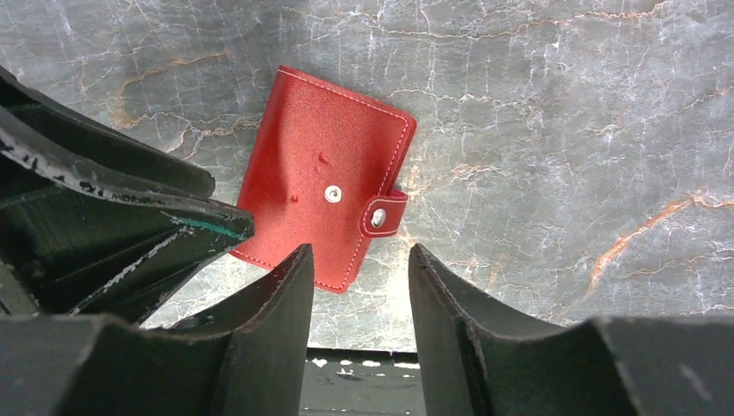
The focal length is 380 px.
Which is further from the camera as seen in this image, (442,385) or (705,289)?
(705,289)

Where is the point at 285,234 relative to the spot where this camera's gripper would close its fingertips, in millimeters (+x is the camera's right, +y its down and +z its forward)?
(-41, -3, 52)

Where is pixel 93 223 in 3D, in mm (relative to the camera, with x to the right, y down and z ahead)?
(-83, 4, 113)

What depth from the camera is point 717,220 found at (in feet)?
0.752

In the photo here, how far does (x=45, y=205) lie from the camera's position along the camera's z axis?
0.101 meters

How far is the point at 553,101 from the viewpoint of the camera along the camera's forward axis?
0.208 m

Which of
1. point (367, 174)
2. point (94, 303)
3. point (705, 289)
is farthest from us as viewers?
point (705, 289)

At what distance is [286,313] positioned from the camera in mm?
97

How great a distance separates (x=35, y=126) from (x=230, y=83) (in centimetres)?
9.5

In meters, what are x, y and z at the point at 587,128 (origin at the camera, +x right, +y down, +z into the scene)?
(0.127, -0.046, 0.212)

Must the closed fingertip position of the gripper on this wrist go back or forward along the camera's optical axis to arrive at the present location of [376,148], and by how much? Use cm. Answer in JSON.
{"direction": "forward", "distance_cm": 4.2}

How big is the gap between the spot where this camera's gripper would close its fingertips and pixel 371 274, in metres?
0.083

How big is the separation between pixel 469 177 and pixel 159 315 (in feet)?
0.679

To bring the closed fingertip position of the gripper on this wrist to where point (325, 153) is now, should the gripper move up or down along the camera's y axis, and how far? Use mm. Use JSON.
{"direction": "up", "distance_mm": 45}

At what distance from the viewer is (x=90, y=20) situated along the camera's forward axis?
19.0cm

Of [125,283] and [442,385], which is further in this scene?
[125,283]

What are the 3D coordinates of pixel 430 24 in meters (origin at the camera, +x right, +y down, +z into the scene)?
(0.034, -0.097, 0.196)

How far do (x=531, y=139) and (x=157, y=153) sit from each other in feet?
0.629

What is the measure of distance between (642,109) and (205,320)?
0.810 feet

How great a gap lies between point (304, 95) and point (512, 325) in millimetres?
152

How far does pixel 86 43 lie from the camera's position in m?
0.193

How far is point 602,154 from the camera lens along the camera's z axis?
8.52 inches

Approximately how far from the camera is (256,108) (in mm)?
203

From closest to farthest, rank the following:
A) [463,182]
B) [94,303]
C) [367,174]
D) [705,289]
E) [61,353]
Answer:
1. [61,353]
2. [94,303]
3. [367,174]
4. [463,182]
5. [705,289]

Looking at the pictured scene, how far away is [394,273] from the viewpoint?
230mm

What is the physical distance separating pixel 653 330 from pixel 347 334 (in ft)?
0.722
